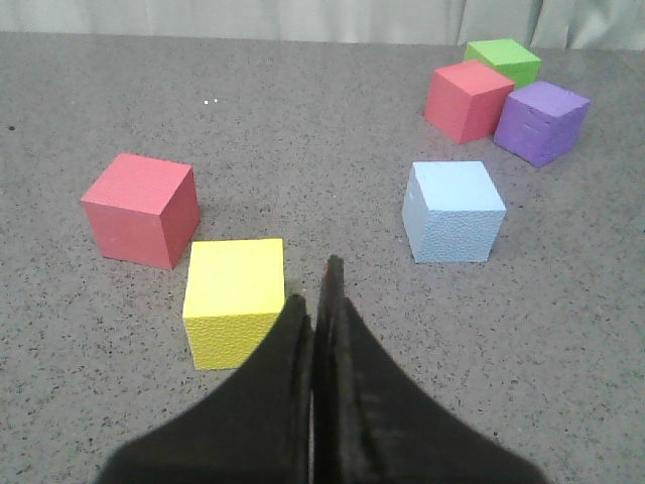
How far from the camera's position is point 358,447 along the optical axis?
0.065m

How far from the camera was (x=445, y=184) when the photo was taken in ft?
1.286

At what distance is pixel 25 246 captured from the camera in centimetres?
40.4

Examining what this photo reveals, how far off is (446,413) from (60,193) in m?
0.462

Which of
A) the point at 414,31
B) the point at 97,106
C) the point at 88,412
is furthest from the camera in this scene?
the point at 414,31

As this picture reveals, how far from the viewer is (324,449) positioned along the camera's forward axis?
0.088 m

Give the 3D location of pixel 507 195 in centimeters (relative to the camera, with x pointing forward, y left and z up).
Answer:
(47.7, -17.7, 2.4)

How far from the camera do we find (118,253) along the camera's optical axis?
39.0 centimetres

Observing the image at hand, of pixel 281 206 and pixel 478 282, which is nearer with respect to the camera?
pixel 478 282

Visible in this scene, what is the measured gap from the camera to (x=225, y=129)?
541mm

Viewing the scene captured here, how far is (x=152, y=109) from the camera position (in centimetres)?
56.5

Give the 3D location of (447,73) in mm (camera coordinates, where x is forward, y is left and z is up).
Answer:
(529, -133, 156)

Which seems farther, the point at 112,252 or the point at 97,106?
the point at 97,106

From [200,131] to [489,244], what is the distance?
12.66 inches

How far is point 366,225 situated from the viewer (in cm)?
43.9

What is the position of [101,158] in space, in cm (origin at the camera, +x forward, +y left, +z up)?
(49.3, 22.0, 6.0)

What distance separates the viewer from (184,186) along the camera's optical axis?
0.385m

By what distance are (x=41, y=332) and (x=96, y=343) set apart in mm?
41

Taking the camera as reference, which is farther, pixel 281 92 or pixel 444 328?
pixel 281 92

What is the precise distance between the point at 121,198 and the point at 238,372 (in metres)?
0.307

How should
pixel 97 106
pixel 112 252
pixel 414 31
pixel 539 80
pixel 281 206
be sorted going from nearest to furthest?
pixel 112 252, pixel 281 206, pixel 97 106, pixel 539 80, pixel 414 31

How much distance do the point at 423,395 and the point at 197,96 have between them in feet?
1.861

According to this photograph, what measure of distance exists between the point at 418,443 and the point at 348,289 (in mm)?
320
